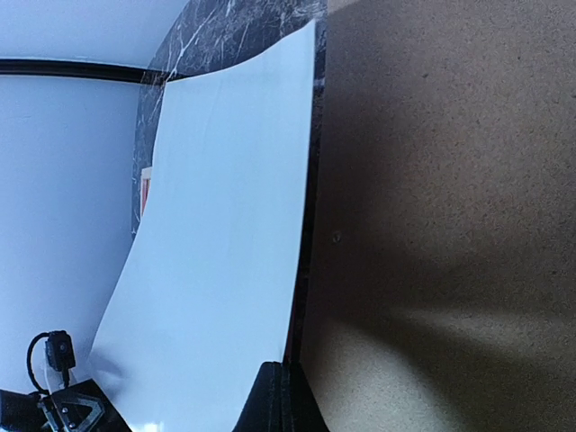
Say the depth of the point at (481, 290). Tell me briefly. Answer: Estimated at 72 mm.
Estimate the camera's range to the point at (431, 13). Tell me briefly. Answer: Maybe 78 mm.
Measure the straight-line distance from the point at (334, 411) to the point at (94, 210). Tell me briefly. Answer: ~688 mm
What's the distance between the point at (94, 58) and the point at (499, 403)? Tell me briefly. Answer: About 780 mm, straight-line.
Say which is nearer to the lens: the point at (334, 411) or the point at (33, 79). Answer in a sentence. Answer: I'd say the point at (334, 411).
